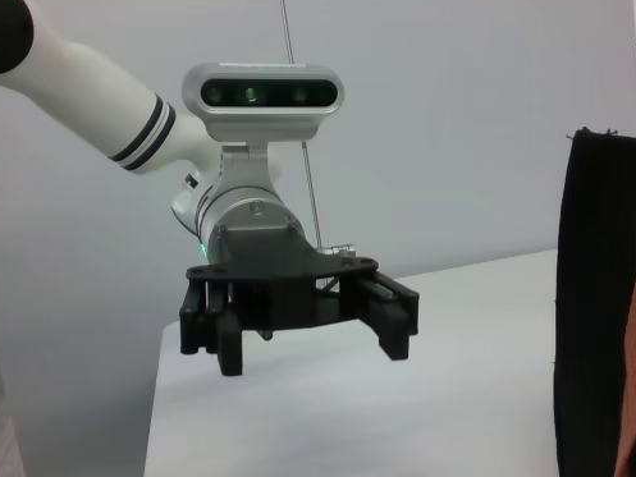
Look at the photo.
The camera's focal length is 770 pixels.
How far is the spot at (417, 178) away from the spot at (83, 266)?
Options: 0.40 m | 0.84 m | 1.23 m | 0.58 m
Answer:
0.40 m
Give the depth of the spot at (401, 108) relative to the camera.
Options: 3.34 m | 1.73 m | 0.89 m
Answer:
0.89 m
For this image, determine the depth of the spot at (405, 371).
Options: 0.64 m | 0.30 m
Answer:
0.64 m
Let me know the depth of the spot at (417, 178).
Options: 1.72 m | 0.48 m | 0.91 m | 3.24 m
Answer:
0.91 m
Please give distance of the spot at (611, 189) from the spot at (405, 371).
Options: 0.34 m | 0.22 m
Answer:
0.34 m
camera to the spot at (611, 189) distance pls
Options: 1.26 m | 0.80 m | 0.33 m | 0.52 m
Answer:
0.33 m
